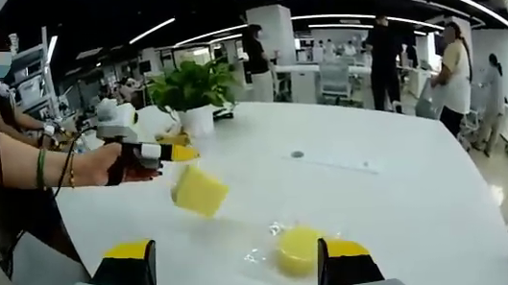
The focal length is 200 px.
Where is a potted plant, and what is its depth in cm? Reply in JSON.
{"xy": [191, 88], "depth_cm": 69.7}
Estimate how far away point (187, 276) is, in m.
0.291
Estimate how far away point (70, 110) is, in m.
4.173
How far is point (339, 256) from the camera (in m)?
0.079
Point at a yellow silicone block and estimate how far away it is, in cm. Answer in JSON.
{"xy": [198, 192], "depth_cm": 33.5}
